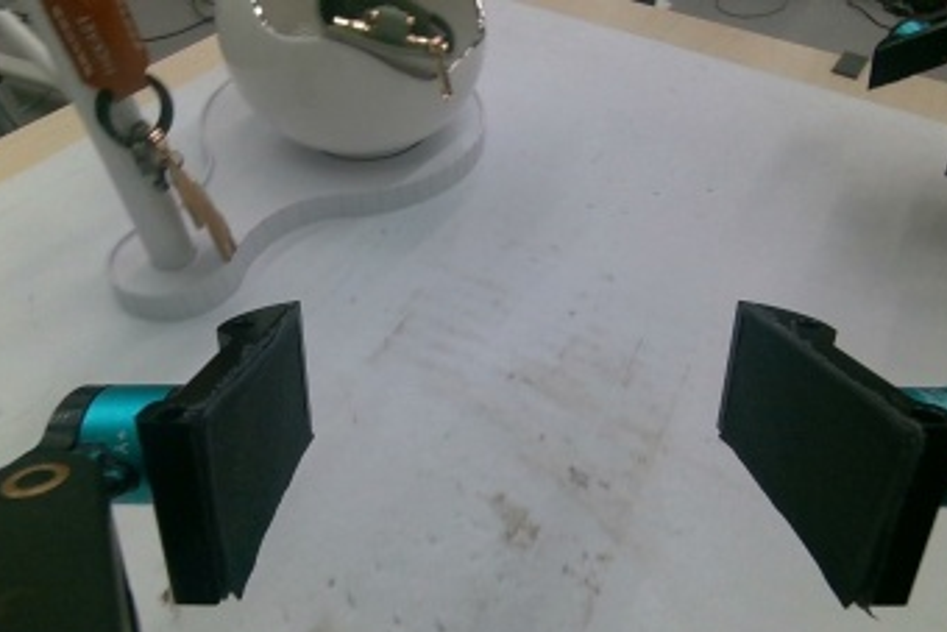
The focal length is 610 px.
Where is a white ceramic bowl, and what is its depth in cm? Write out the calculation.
Pixel: (357, 107)
Endpoints: (235, 79), (474, 79)
Span in pixels = 474 - 235 = 239 px
Physical span ≈ 11.7 cm
Distance = focal length * physical span / span in pixels = 610 * 11.7 / 239 = 29.9 cm
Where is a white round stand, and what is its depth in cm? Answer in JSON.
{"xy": [313, 187], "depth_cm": 31.4}
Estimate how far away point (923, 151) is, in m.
0.39
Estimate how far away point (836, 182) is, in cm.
36.6
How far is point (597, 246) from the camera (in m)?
0.32
